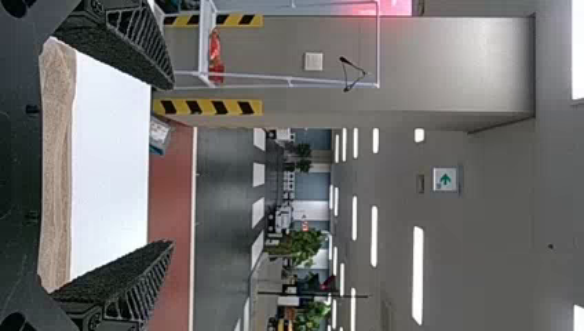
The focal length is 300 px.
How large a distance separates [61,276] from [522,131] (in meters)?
2.682

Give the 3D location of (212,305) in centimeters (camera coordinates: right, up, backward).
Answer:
(-101.8, -181.1, -380.4)

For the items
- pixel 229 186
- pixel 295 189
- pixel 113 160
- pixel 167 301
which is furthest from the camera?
pixel 295 189

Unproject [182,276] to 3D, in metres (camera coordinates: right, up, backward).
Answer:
(-1.067, -1.092, -2.887)

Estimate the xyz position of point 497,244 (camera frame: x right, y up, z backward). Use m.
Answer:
(1.679, -0.658, -2.411)

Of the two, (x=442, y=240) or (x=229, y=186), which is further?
(x=229, y=186)

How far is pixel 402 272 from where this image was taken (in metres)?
4.706

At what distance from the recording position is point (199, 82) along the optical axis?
82.28 inches

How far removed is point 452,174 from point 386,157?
2.804 m

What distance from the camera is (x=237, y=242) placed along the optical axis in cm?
521.3

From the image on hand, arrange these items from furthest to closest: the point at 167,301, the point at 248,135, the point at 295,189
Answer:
the point at 295,189 > the point at 248,135 > the point at 167,301

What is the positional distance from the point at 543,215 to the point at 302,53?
6.435 feet

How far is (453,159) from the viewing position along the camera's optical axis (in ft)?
10.316

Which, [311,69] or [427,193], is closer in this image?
[311,69]

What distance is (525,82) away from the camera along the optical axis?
2.037 meters

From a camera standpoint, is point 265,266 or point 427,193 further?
point 265,266

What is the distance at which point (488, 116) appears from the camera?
2.150 meters

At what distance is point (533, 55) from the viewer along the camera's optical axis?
2041 mm

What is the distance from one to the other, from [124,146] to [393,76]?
6.410 feet

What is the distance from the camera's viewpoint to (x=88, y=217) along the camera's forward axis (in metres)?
0.410

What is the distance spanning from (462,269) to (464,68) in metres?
1.983

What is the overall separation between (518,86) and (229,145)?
361.6 cm

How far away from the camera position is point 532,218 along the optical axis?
2045mm
